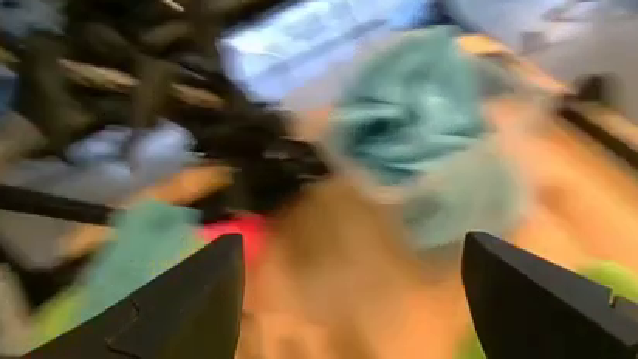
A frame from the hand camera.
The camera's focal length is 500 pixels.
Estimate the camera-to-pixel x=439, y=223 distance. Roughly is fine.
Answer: Looks like 475 mm.
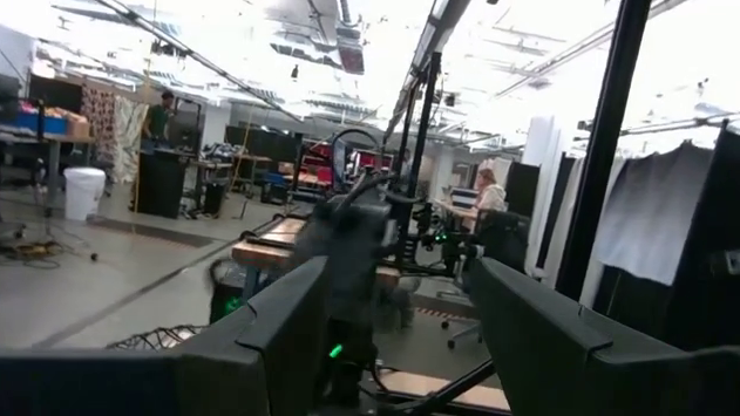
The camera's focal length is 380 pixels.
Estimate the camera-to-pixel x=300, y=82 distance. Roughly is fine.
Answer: Looks like 5582 mm.
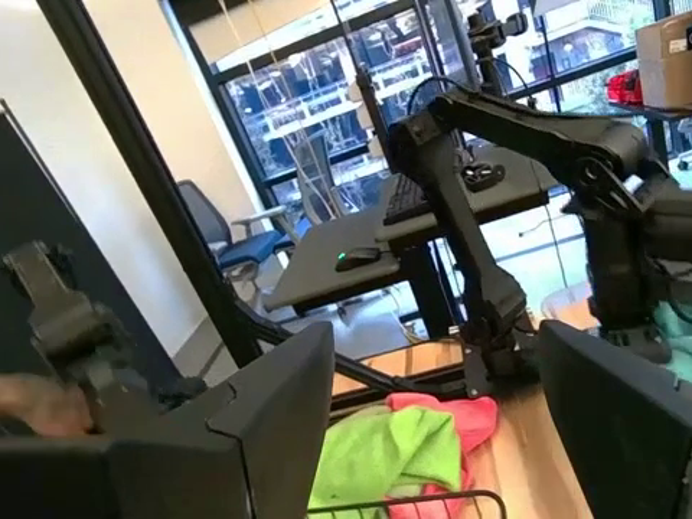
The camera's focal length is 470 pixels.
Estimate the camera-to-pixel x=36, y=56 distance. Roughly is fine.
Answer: Looks like 3128 mm.
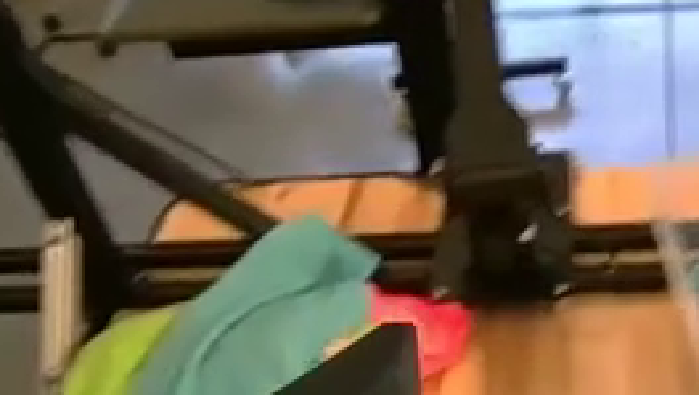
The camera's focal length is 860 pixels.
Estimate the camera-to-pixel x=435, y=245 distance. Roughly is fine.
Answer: Looks like 818 mm.
